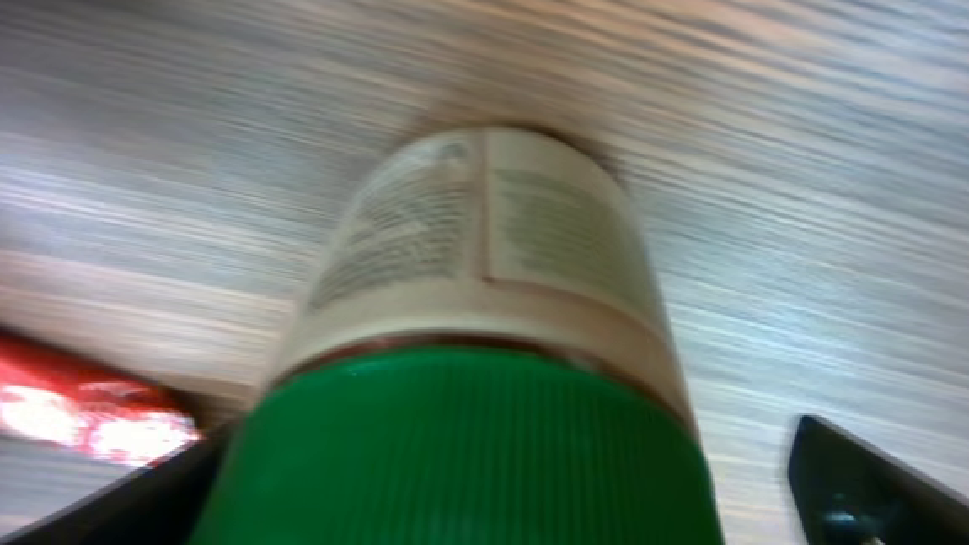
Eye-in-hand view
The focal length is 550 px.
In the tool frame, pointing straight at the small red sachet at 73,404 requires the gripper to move down.
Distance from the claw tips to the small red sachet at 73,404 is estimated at 0.14 metres.
